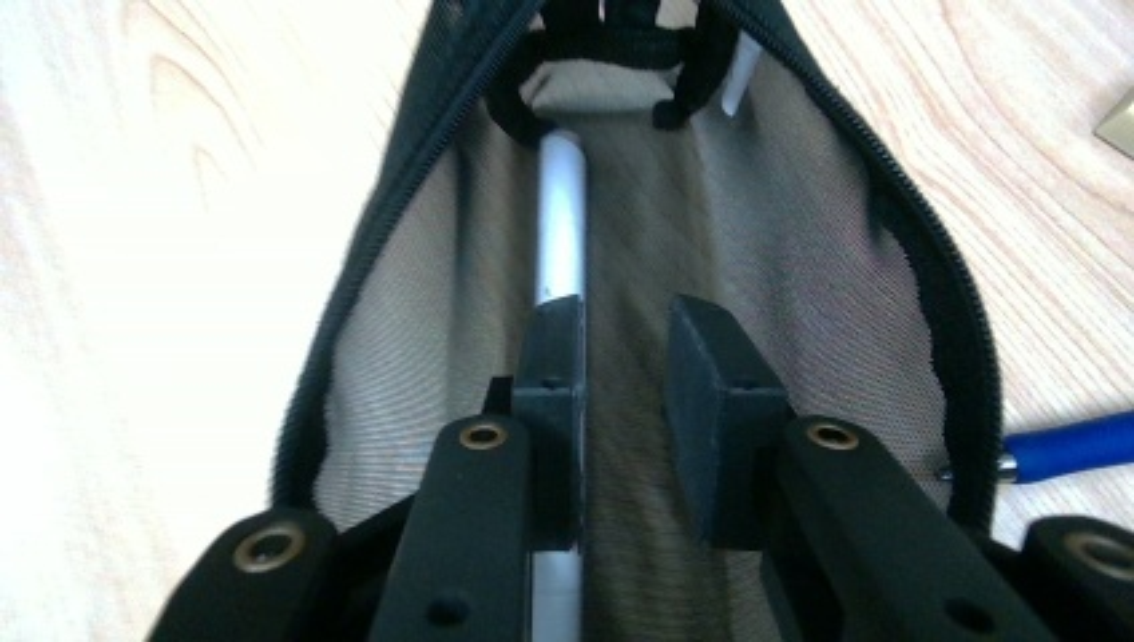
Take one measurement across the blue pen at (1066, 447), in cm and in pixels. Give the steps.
Actual span: about 1.0 cm
Edges: (1062, 426), (1071, 471)
Span in the image = sqrt((1071 - 1062)^2 + (471 - 426)^2) = 46 px
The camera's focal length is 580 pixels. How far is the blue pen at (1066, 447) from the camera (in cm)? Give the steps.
Depth = focal length * actual span / span in the image = 580 * 1.0 / 46 = 12.6 cm
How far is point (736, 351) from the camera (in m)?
0.08
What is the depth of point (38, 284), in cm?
16.9
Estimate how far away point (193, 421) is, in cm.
15.6
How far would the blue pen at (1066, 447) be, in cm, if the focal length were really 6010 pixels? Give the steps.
Depth = focal length * actual span / span in the image = 6010 * 1.0 / 46 = 130.7 cm
